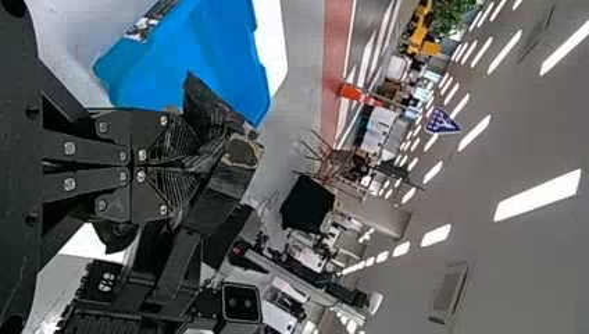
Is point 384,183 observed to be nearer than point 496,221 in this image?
No

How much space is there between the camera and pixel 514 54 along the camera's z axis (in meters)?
5.442

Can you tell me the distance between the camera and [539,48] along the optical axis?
181.75 inches

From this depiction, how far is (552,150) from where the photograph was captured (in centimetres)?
312.1

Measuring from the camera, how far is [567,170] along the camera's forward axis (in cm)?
277.0

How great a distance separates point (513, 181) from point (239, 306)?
417.2 centimetres

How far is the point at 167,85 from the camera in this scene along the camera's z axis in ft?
1.498

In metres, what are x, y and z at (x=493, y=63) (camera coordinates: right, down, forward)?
(4.188, -2.160, 6.268)

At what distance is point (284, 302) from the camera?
6.875 m

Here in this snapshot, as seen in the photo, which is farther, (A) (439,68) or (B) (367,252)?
(A) (439,68)

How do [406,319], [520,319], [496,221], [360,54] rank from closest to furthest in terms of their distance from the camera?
[520,319], [496,221], [406,319], [360,54]

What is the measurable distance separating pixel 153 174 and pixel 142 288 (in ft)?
0.361

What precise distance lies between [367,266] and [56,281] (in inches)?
278.55

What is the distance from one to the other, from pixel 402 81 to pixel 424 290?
6.132 metres

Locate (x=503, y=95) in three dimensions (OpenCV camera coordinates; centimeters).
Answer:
(354.5, -119.9, 506.1)

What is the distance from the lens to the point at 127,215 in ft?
0.492

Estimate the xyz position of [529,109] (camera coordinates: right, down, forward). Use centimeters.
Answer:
(315.2, -76.0, 399.0)

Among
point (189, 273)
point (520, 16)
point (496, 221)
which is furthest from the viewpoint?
point (520, 16)

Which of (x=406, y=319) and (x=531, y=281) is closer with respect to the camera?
(x=531, y=281)

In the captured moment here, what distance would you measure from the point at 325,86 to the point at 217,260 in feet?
9.127

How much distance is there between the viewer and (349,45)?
4287mm

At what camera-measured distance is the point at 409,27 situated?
8.594 meters

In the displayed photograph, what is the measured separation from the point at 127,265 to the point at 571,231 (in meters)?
3.215
